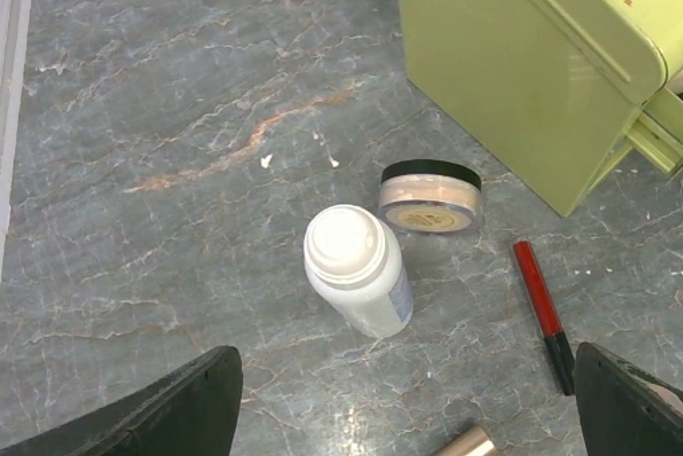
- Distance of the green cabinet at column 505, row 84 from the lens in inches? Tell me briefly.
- Roughly 12.1 inches.
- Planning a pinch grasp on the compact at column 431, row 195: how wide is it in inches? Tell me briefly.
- Probably around 2.4 inches.
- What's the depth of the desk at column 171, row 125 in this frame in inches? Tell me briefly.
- Close to 16.1 inches.
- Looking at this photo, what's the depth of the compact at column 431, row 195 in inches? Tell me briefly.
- The depth is 12.8 inches.
